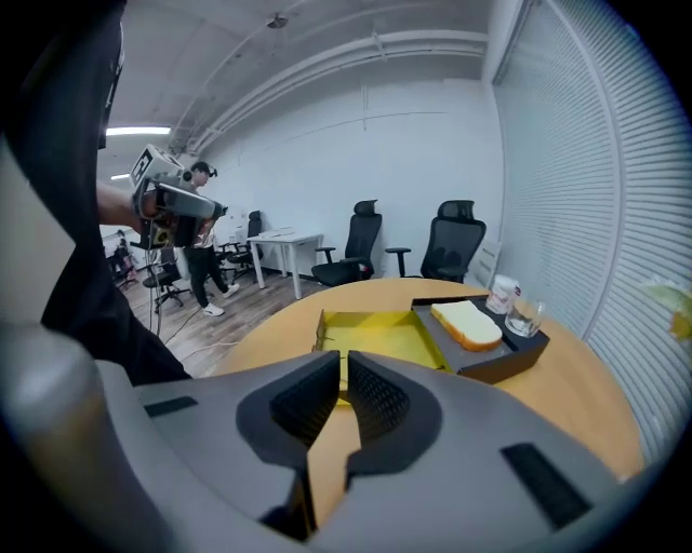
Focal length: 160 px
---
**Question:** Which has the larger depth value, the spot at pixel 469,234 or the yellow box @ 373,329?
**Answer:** The spot at pixel 469,234

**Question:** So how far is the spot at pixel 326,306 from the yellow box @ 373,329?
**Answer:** About 17.3 cm

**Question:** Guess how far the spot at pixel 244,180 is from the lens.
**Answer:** About 250.3 cm

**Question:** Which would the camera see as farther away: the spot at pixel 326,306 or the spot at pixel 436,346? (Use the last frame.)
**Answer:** The spot at pixel 326,306

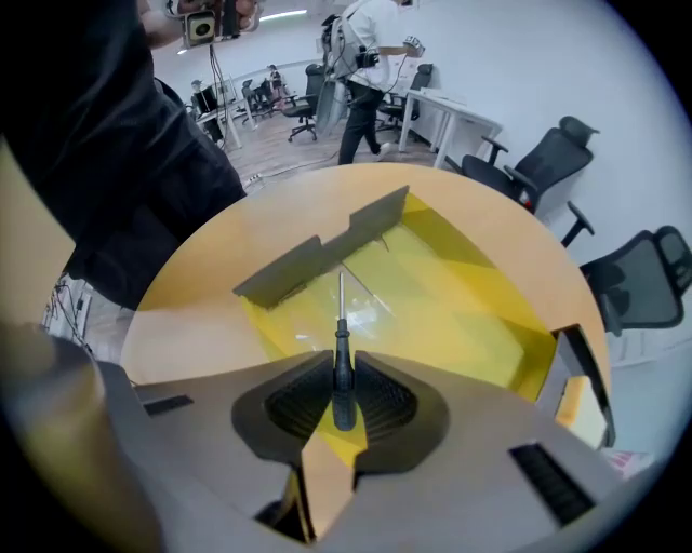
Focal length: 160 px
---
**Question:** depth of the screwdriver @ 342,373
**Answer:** About 10.0 cm

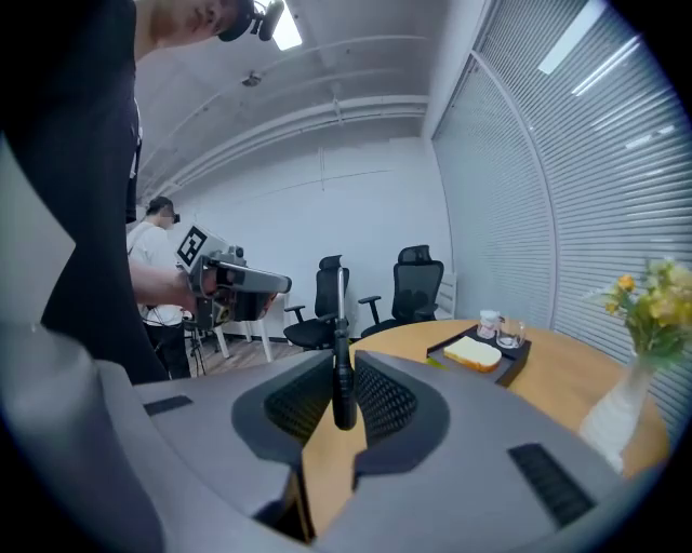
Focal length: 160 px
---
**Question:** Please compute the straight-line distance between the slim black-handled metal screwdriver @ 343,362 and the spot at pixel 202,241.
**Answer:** About 27.7 cm

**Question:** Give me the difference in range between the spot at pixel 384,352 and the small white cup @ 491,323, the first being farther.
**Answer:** About 17.6 cm

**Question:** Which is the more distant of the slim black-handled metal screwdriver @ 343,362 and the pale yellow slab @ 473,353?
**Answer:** The pale yellow slab

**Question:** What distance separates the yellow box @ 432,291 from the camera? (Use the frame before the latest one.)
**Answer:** About 16.2 cm

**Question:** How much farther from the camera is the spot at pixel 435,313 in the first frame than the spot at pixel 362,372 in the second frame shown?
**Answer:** 23.5 cm

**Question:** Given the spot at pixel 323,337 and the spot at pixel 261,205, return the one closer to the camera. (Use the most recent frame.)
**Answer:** The spot at pixel 323,337

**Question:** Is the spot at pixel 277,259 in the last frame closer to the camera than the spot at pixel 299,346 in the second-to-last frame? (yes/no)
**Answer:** No

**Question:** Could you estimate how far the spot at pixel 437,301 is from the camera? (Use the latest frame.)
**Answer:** About 180.2 cm

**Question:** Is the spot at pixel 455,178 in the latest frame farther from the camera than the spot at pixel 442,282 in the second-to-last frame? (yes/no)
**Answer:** Yes

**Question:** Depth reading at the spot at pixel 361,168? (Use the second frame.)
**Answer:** About 26.8 cm

